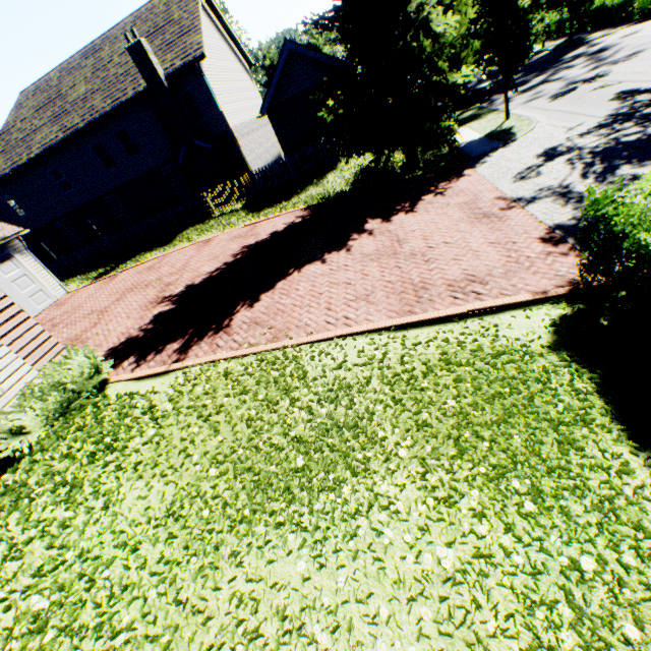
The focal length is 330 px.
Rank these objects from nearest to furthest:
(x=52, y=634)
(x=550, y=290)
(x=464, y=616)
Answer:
(x=464, y=616)
(x=52, y=634)
(x=550, y=290)

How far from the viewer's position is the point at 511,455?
3711mm

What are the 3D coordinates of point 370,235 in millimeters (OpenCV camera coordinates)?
(1420, -2824, 10211)

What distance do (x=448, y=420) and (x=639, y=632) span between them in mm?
2251

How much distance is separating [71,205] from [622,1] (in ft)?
137

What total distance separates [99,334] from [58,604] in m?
8.66

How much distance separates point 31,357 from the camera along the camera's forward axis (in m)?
7.18

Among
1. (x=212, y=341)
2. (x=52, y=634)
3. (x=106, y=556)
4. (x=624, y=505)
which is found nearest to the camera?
(x=624, y=505)

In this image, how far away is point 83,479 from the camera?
16.0ft

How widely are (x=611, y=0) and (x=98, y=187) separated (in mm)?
39630

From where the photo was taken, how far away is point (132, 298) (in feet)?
40.8

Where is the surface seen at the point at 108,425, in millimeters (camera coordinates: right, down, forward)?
(-3802, 1754, 5699)

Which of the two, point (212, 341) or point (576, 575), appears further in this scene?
point (212, 341)

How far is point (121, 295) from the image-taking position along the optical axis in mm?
13336

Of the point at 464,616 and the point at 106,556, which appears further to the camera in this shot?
the point at 106,556

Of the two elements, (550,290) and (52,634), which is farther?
(550,290)

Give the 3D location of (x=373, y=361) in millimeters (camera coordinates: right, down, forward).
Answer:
(840, 627, 5656)

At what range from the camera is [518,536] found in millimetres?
3119

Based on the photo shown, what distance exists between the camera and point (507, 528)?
3.20m

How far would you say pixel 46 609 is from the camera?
11.9 ft

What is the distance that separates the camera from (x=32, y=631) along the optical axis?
3.45 m

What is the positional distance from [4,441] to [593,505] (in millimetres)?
8585

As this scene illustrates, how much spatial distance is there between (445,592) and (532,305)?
477 cm
